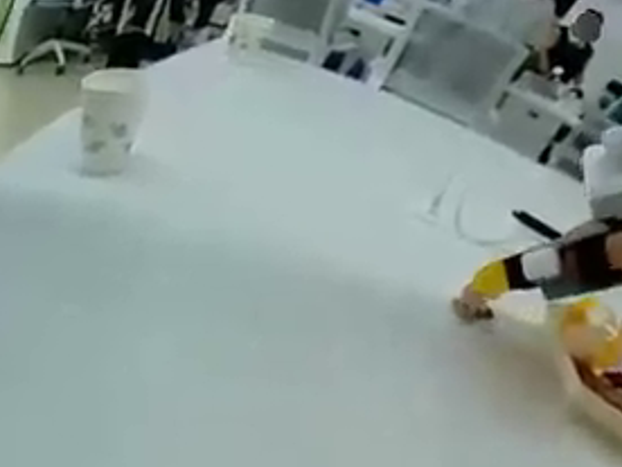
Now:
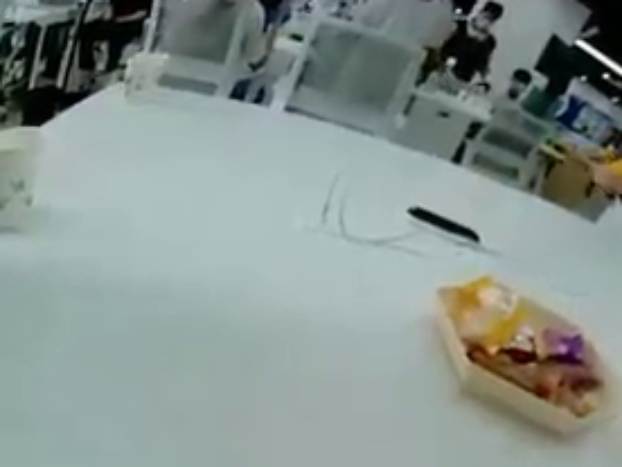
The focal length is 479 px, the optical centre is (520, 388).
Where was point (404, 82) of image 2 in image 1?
[501, 78]
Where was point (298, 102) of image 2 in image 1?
[394, 83]
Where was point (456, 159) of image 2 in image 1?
[542, 160]
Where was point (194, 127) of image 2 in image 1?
[299, 96]
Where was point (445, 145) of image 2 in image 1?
[532, 145]
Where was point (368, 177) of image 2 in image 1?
[472, 172]
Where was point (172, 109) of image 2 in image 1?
[274, 73]
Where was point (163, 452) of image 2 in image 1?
[272, 438]
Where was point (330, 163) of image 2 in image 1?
[434, 152]
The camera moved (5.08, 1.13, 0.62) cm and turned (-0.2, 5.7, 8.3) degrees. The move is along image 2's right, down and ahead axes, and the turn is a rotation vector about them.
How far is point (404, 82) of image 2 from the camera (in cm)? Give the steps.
In image 1: (501, 78)
Lens distortion: too large to triangulate
Depth by eye ≈ 147.0 cm
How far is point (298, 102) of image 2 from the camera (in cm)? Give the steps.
In image 1: (394, 83)
Lens distortion: too large to triangulate
Depth by eye ≈ 142.2 cm
